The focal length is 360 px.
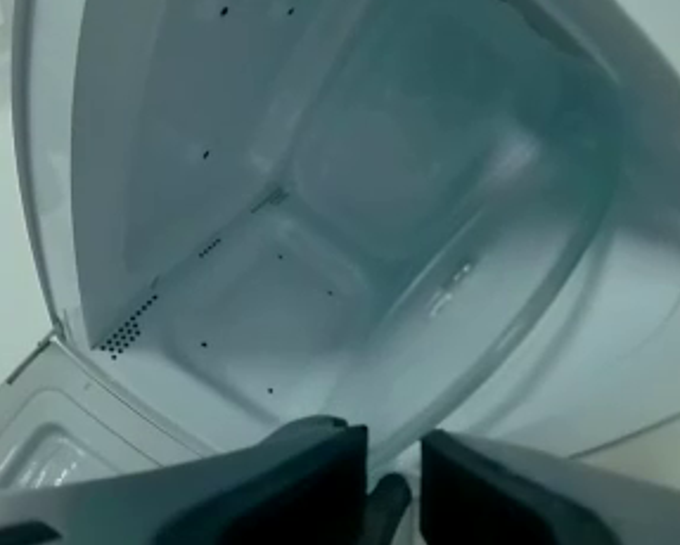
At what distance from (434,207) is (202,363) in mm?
240

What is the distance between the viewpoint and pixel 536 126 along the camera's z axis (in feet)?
0.80

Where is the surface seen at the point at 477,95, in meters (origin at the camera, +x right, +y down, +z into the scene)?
(0.108, -0.143, 0.255)

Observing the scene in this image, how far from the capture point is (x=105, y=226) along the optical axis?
0.16 m

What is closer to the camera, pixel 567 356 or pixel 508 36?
pixel 567 356

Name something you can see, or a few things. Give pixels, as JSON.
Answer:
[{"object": "plate", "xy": [463, 235]}]

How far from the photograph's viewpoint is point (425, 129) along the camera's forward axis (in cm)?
29.0

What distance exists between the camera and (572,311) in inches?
4.76

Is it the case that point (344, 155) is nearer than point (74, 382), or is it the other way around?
point (74, 382)

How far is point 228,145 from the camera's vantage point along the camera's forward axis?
0.25m

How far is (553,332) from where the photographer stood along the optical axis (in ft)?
0.41

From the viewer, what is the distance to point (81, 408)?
0.20 m

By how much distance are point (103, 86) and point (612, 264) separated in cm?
18.8

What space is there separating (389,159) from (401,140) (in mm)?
22

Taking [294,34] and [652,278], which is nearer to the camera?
[652,278]

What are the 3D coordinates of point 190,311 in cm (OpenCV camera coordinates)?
(-11.5, 3.0, 27.4)

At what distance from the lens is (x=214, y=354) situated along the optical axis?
0.27 m

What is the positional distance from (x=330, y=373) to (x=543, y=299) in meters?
0.21
